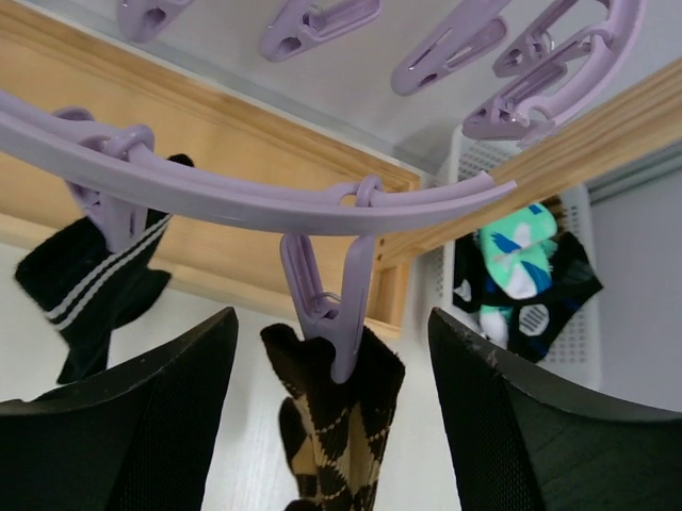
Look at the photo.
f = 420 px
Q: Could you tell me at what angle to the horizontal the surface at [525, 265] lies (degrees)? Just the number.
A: 6
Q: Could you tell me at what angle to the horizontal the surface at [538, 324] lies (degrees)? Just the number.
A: 21
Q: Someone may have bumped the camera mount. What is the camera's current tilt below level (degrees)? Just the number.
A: 59
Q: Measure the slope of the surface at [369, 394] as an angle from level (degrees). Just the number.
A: 73
